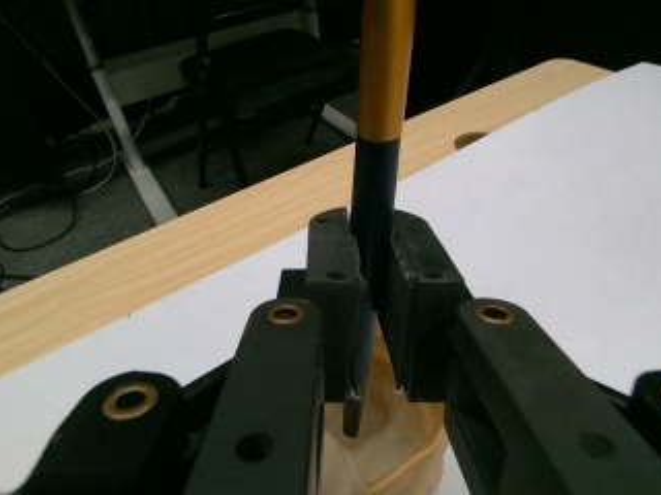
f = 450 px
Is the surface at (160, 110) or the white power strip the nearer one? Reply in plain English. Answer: No white power strip in view, so I can't say.
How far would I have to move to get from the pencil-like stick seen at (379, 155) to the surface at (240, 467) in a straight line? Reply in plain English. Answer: My estimate is 0.064 m.
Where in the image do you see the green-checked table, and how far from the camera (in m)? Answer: I can't answer that: there isn't a green-checked table in the photo.
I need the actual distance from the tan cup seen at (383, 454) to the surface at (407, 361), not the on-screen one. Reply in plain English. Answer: That's roughly 0.131 m.
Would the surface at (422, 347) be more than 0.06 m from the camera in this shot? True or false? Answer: true
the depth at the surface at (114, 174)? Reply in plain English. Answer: Roughly 1.620 m.
